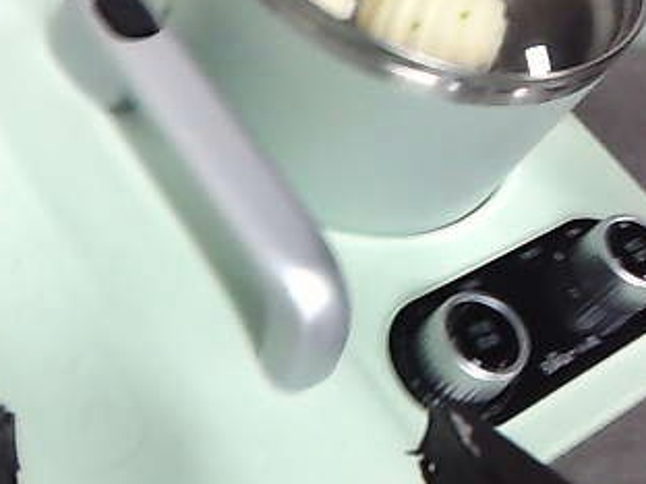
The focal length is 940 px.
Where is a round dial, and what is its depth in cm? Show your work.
Position in the image: (473, 344)
Edges: (435, 309), (508, 382)
Size in pixels = √((508 − 435)² + (382 − 309)²) = 103 px
Real size ≈ 3.3 cm
Distance from the camera = focal length × real size / size in pixels = 940 × 3.3 / 103 = 30.1 cm
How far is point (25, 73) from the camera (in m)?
0.310
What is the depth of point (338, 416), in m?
0.268
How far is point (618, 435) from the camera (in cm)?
39.8
